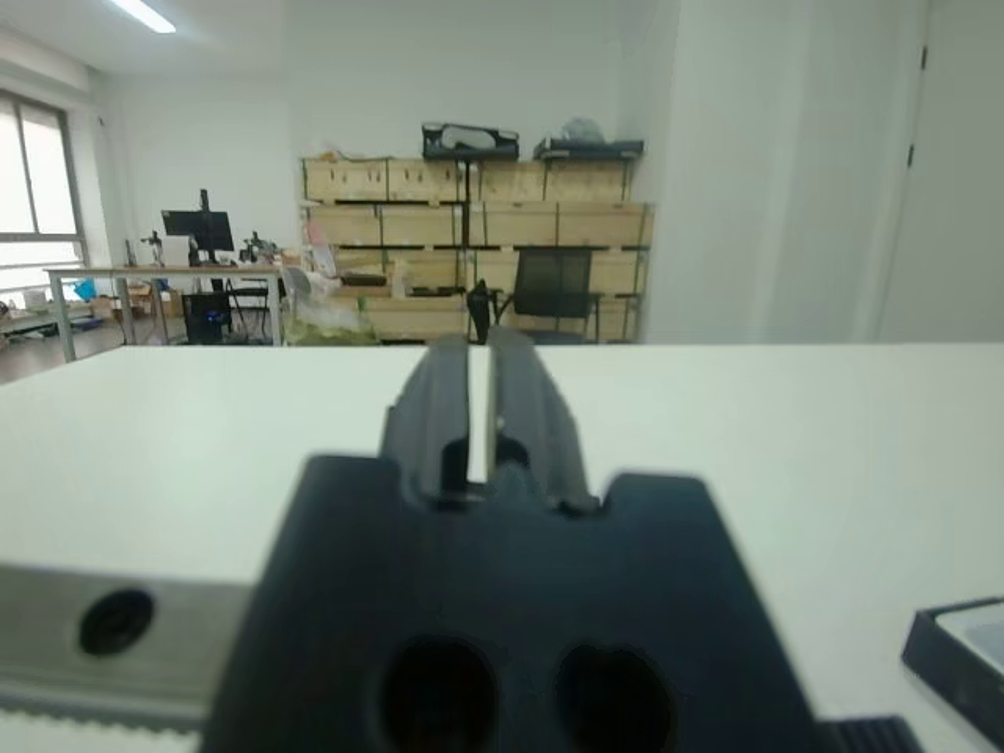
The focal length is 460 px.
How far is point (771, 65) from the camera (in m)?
2.175
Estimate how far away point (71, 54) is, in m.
4.130
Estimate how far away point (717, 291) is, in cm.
246.9
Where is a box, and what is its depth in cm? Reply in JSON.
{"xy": [413, 179], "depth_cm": 269.0}
